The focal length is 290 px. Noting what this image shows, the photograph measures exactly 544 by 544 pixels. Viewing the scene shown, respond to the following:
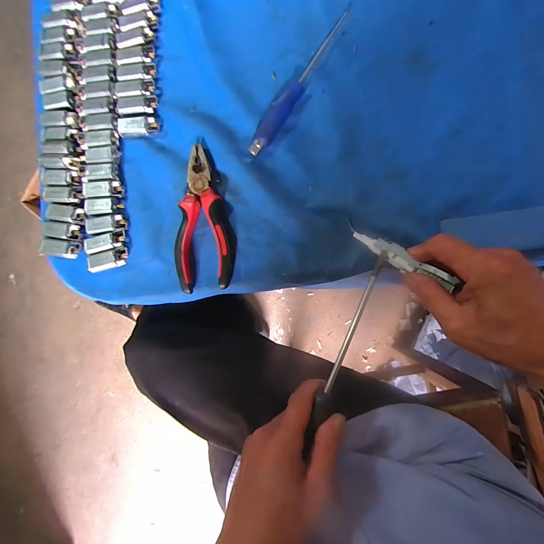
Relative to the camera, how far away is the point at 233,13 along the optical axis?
346mm

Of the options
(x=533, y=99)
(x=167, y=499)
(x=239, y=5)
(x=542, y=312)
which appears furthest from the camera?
(x=167, y=499)

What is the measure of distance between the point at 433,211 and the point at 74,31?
476 mm

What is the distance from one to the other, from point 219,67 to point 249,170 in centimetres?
13.6

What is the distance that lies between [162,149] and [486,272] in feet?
1.133

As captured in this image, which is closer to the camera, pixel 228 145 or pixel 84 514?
pixel 228 145

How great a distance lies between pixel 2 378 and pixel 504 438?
57.50 inches

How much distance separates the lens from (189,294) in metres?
0.317

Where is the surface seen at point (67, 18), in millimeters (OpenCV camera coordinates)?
(-253, -314, 361)

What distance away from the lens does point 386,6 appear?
32.5cm

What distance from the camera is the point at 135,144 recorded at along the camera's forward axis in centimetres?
34.4

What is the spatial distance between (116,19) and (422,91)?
1.206 feet

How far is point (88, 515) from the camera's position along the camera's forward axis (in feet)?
3.192

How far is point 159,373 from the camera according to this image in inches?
13.34

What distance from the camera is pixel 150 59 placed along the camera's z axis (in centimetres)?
34.5

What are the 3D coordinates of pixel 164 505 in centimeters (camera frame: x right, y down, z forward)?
(-35.4, 77.0, 95.9)

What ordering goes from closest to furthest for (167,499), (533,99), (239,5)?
(533,99)
(239,5)
(167,499)

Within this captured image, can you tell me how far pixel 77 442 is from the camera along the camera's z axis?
1.006m

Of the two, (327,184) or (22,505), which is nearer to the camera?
(327,184)

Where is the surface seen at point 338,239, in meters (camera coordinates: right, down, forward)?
(0.070, -0.034, 0.308)

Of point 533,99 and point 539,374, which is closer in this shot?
point 539,374

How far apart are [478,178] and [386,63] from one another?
0.159 metres

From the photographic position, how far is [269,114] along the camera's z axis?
0.330 metres
